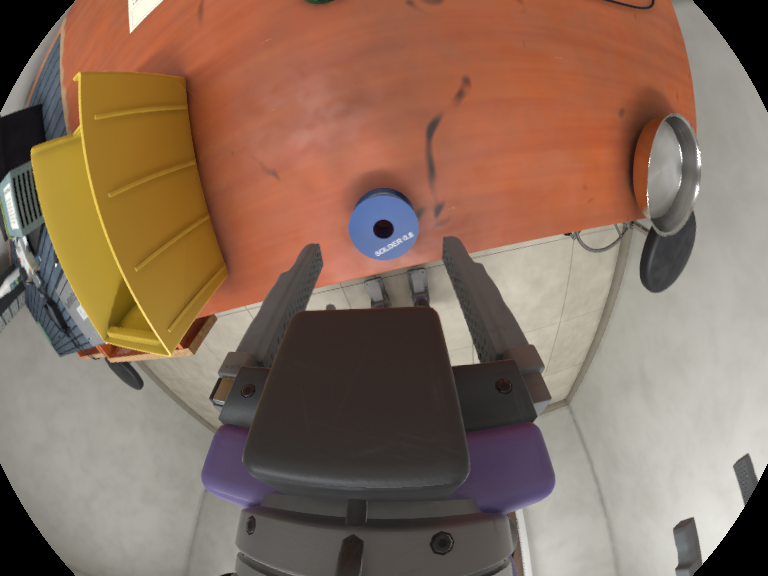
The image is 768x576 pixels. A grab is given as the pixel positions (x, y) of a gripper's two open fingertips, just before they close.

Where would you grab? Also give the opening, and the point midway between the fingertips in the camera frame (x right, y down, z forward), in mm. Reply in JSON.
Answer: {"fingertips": [[339, 219], [428, 223]], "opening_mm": 78, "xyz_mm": [0, -58, 215]}

